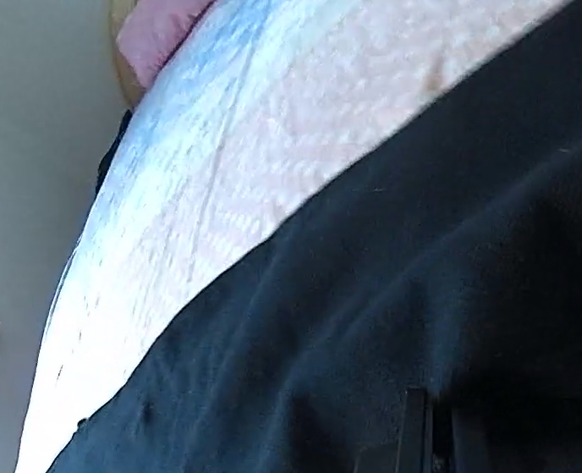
From the camera's point of view, which is nearer: the spot at pixel (348,52) or the spot at pixel (23,258)?
Answer: spot at pixel (348,52)
From the camera's point of view, which is nearer: the spot at pixel (144,65) or the spot at pixel (77,253)?
Answer: spot at pixel (77,253)
From the camera's point of view, which is nearer: the spot at pixel (94,66) or the spot at pixel (119,191)?
Answer: spot at pixel (119,191)
